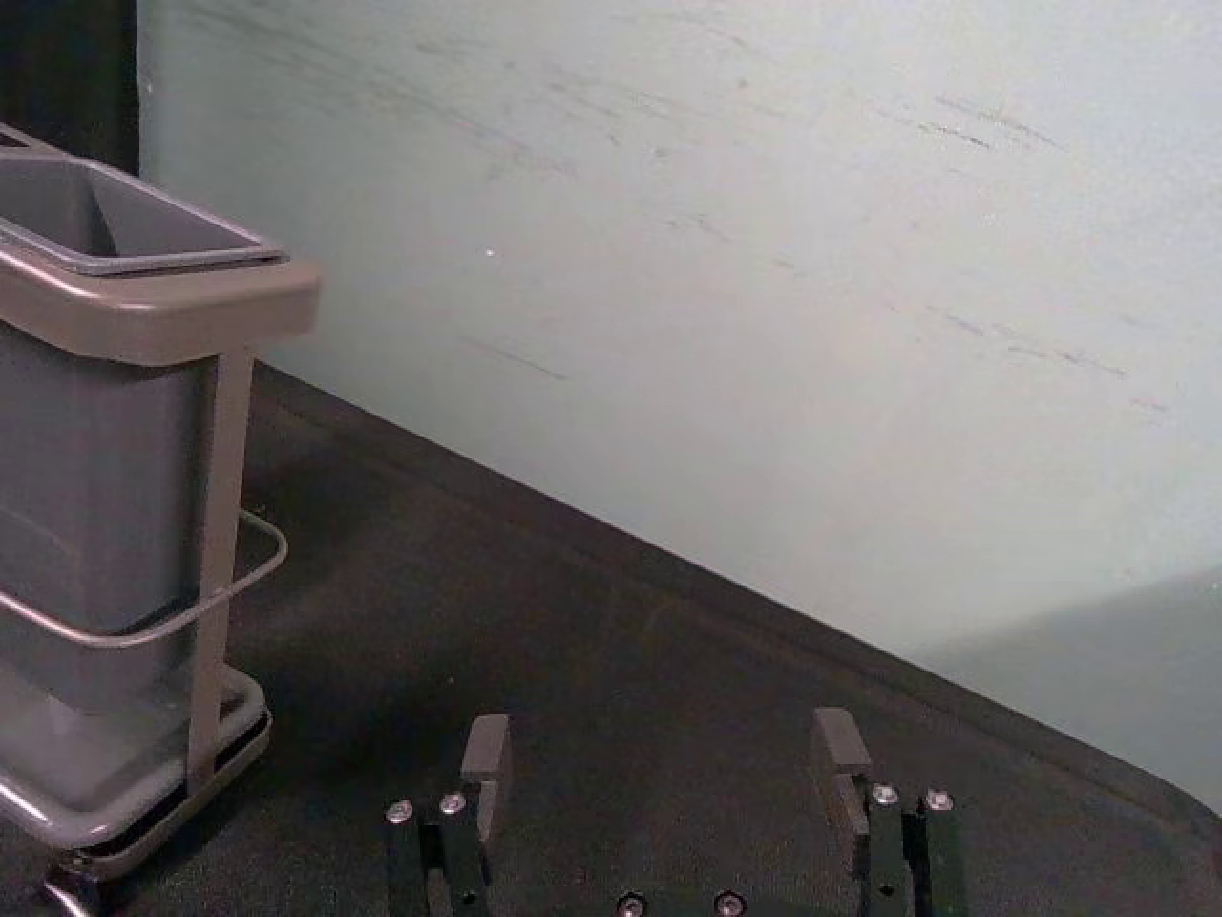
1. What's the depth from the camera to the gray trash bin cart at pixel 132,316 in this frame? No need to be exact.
Along the camera's viewing axis, the gray trash bin cart at pixel 132,316 is 13 centimeters out.
